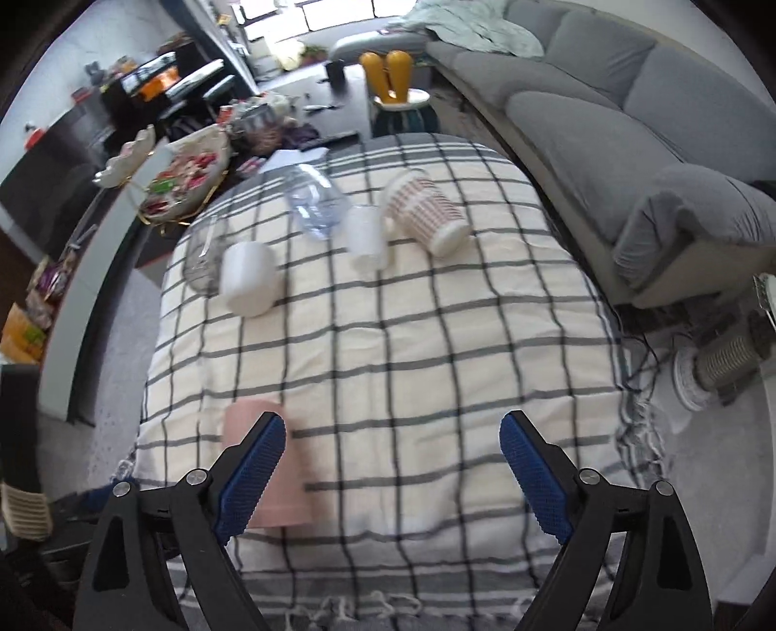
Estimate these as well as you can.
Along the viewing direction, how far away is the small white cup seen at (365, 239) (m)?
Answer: 0.302 m.
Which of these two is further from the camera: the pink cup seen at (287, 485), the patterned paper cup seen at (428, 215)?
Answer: The patterned paper cup.
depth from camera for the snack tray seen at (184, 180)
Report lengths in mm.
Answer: 540 mm.
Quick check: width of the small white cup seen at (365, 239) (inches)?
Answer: 1.7 in.
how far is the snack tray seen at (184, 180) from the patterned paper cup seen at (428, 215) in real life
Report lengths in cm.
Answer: 66.8 cm.
